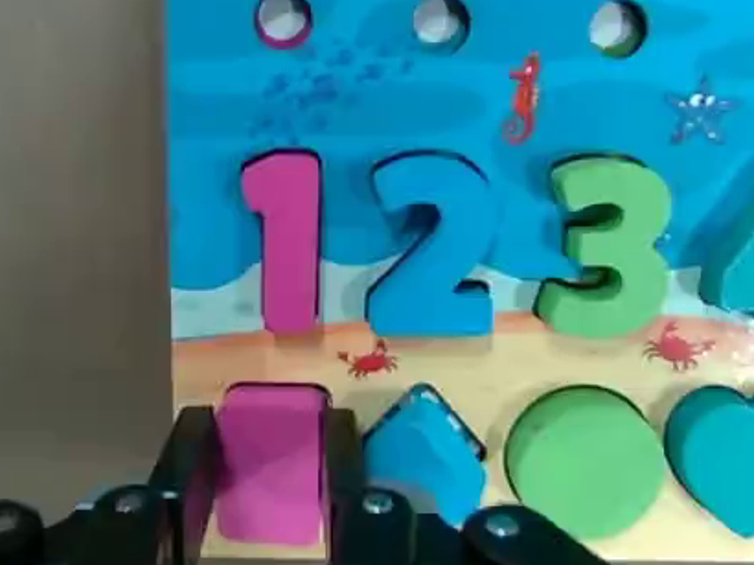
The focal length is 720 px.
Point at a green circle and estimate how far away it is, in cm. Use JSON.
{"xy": [580, 451], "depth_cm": 15.7}
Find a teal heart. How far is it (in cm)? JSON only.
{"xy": [749, 448], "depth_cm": 15.6}
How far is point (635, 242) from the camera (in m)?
0.147
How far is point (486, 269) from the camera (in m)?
0.154
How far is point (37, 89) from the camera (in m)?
0.151
